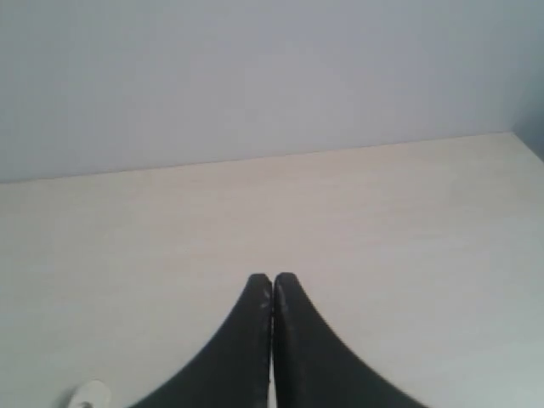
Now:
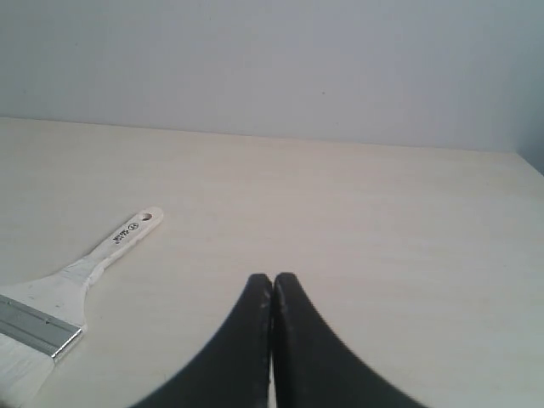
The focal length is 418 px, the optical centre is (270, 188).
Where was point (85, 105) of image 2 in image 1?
out of view
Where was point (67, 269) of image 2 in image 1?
out of view
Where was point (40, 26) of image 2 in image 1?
out of view
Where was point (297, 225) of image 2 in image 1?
hidden
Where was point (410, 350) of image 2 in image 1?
out of view
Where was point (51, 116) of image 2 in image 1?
out of view
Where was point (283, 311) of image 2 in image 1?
on the gripper
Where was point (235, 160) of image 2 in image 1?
[196, 231]
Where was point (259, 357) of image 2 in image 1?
on the gripper
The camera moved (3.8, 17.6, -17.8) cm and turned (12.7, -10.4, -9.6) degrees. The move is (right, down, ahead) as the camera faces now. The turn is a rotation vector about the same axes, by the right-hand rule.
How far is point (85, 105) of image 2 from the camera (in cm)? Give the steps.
Same point in image 1: out of view, so can't triangulate
Depth by eye ≈ 65.9 cm
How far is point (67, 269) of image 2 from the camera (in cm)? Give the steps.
Same point in image 1: out of view, so can't triangulate
Depth by eye ≈ 39.1 cm
